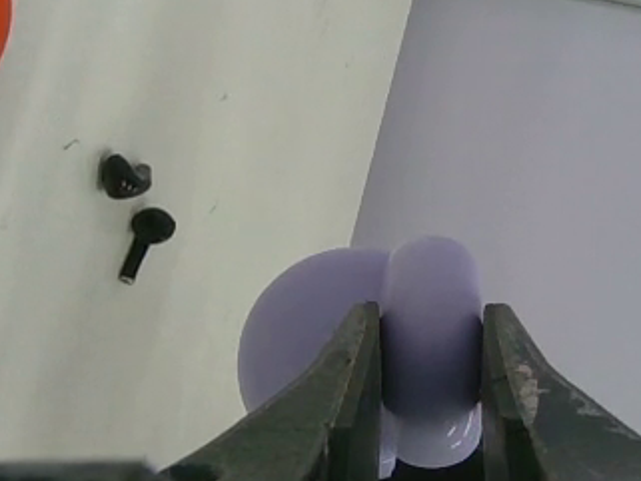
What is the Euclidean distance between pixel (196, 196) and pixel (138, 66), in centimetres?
Looks like 9.3 cm.
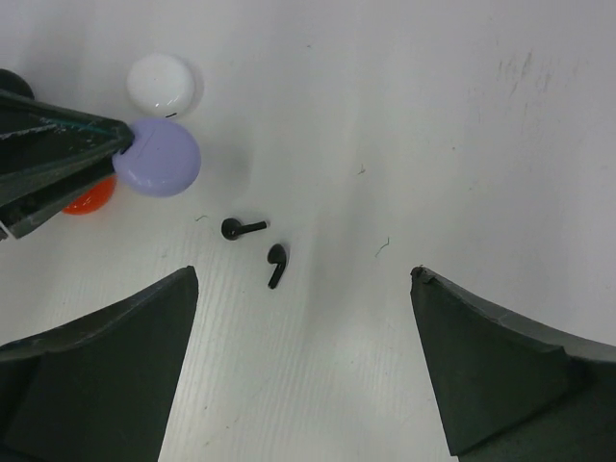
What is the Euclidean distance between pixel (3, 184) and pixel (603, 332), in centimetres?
Looks like 37.4 cm.
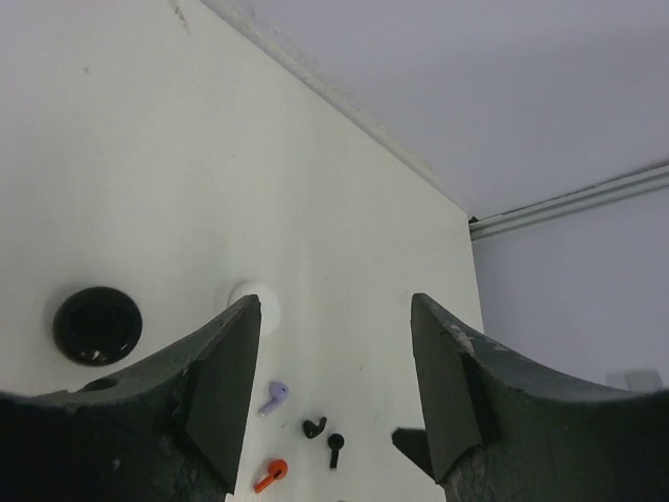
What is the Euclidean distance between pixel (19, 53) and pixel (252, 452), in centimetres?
Looks like 32.6 cm.
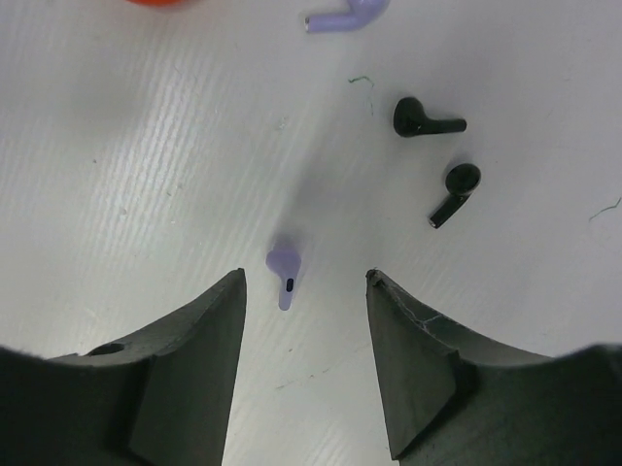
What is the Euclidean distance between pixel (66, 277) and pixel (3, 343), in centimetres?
Looks like 5.2 cm.
